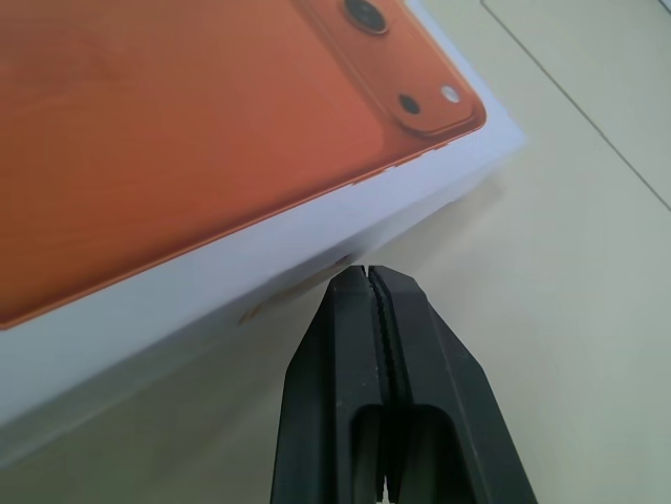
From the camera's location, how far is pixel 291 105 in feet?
0.296

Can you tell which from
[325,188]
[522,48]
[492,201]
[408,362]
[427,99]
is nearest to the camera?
[408,362]

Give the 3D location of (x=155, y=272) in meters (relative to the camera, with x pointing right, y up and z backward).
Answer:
(-0.028, -0.003, -0.065)

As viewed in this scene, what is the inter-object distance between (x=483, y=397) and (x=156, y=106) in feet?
0.249

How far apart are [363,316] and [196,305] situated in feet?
0.092

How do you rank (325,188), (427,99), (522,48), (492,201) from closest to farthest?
(325,188) < (427,99) < (492,201) < (522,48)

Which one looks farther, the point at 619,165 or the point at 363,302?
the point at 619,165

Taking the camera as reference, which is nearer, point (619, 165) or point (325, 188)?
point (325, 188)

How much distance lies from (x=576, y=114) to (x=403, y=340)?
0.185 metres

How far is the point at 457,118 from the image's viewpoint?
0.373ft

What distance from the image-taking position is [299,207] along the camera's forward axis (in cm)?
7.9

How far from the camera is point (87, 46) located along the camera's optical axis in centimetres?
7.8

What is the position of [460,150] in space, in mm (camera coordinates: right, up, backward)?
(34, 26, -108)

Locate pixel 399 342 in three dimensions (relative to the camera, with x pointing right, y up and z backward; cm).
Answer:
(1.1, -1.5, -6.6)

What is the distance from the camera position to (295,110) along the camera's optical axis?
0.295 feet

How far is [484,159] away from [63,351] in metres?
0.104

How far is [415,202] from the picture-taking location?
0.094 meters

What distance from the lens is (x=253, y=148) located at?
0.266 feet

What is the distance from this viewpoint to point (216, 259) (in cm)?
6.9

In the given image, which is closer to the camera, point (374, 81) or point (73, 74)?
point (73, 74)

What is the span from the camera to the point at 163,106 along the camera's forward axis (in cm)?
7.8

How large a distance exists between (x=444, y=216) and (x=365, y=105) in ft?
0.170
